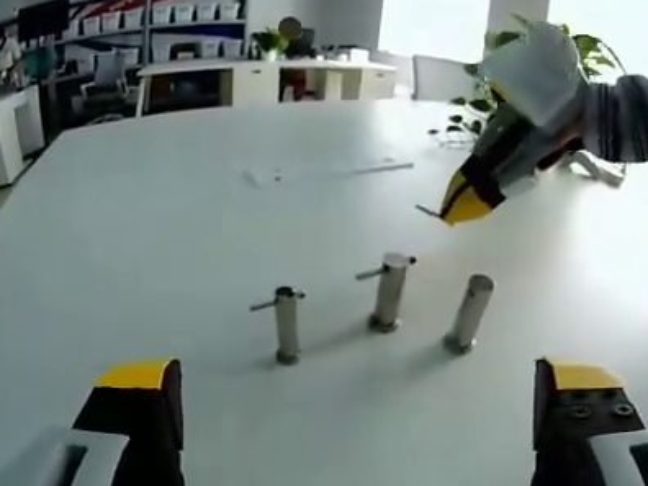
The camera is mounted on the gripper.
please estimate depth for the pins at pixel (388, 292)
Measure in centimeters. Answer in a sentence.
The estimated depth of the pins at pixel (388, 292) from the camera is 25.4 centimeters.
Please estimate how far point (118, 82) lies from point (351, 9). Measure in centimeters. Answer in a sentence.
As the crow flies, point (118, 82) to point (351, 9) is 350.0 centimeters.
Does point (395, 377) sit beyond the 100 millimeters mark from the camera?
yes
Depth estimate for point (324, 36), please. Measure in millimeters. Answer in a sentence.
Along the camera's viewing axis, point (324, 36) is 4994 millimeters out.
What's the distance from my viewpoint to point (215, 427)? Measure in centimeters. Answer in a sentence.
From the lens, point (215, 427) is about 19.2 centimeters away.
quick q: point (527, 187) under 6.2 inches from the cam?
no
